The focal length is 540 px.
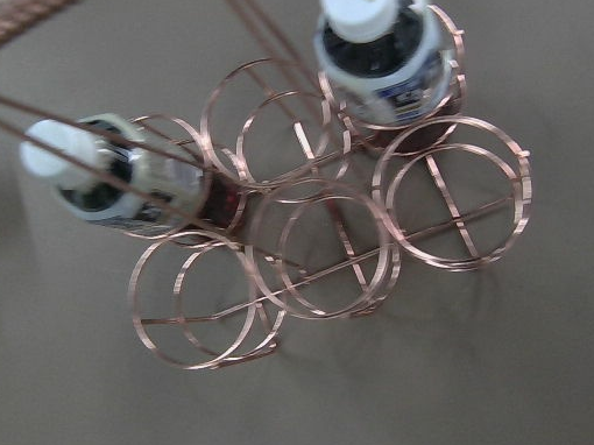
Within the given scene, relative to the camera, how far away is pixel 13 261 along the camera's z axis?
50.7 cm

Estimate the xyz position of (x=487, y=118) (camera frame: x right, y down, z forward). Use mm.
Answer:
(148, -81, 415)

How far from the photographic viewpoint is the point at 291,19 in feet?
1.567

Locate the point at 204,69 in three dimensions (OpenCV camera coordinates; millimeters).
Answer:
(-83, -138, 491)

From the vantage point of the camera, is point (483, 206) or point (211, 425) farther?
point (211, 425)

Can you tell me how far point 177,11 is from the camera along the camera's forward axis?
51.1 centimetres

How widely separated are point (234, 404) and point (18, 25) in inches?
12.39

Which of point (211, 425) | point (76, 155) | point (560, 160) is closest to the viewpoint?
point (76, 155)

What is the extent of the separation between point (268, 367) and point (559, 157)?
273 millimetres

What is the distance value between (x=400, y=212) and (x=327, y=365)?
0.130 m

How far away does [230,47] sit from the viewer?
48.9cm

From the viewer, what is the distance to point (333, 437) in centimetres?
40.2

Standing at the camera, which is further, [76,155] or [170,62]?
[170,62]

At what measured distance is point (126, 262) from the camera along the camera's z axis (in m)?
0.475

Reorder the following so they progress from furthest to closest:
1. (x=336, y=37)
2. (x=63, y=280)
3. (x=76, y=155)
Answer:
1. (x=63, y=280)
2. (x=76, y=155)
3. (x=336, y=37)

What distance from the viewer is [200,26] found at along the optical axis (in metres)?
0.501

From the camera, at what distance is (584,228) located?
382 millimetres

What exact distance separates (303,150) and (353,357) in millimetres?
171

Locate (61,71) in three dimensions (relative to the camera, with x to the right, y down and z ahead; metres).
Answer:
(-0.228, -0.146, 0.533)

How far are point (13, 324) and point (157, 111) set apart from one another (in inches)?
9.07

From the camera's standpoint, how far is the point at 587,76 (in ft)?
1.315

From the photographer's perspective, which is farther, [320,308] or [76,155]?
[320,308]

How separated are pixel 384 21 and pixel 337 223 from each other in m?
0.188
